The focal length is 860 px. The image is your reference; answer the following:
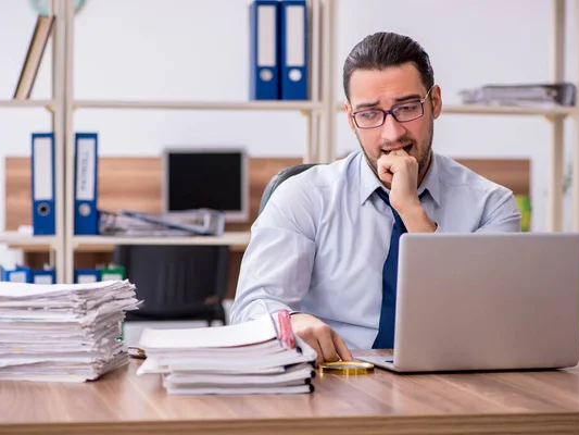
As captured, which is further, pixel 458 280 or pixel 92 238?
pixel 92 238

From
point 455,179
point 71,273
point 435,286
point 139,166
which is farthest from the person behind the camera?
point 139,166

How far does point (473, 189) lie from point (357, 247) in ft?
1.08

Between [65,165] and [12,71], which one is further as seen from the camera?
[12,71]

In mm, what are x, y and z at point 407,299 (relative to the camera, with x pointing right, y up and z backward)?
(179, -124, -1294)

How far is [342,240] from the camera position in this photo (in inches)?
76.9

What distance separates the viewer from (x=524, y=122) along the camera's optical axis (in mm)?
5657

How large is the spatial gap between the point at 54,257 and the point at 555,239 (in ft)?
6.95

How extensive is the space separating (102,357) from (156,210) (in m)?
3.70

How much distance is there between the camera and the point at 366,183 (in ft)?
6.60

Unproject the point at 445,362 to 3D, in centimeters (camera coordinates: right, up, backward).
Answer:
(25, -23, -134)

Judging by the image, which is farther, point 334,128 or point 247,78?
point 247,78

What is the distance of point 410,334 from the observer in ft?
4.31

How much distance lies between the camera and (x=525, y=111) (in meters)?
3.12

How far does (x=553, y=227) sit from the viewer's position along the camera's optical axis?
3.30 metres

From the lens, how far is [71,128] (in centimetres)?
292

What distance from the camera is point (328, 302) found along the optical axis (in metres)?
1.92

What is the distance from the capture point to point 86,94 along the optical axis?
548cm

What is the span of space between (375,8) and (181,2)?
1.27m

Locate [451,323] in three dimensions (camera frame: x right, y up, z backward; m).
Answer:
(0.25, -0.16, -1.32)

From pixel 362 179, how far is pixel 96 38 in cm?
387

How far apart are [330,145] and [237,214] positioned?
192 centimetres

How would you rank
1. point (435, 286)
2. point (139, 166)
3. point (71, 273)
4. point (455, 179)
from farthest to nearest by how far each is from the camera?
point (139, 166) → point (71, 273) → point (455, 179) → point (435, 286)
